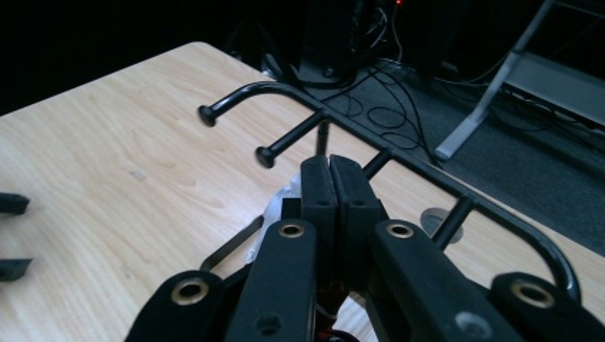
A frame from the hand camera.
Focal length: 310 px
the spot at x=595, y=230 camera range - 1.17 m
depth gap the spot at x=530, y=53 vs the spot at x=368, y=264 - 1.19 m
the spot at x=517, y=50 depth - 1.26 m
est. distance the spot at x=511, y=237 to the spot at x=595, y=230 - 1.20 m
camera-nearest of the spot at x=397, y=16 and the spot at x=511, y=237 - the spot at x=511, y=237
